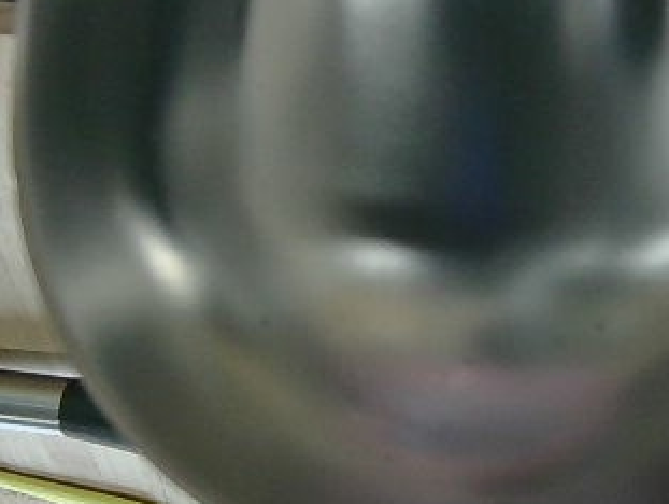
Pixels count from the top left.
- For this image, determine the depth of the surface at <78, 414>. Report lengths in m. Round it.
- approximately 0.40 m
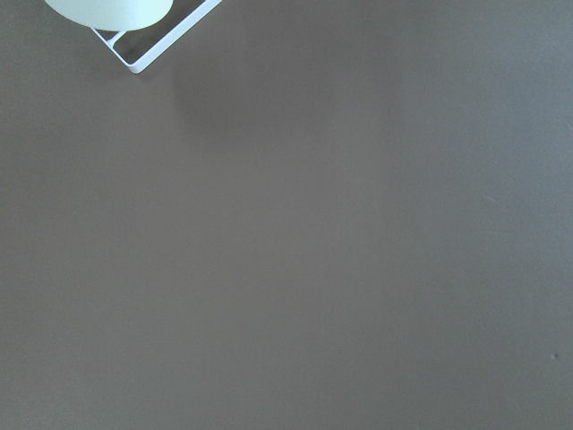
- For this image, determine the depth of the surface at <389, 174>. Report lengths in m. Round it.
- approximately 0.33 m
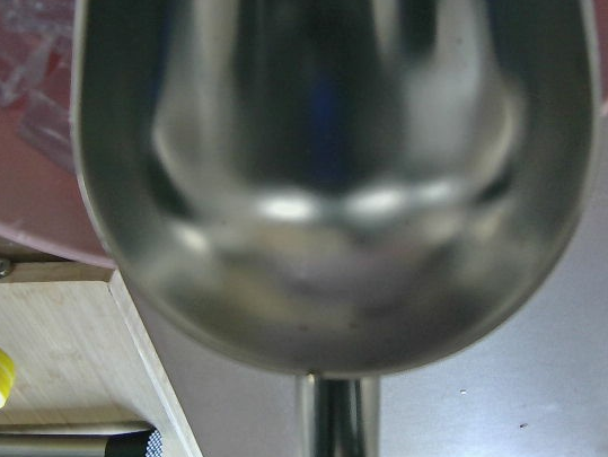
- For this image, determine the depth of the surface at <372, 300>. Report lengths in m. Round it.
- approximately 0.09 m
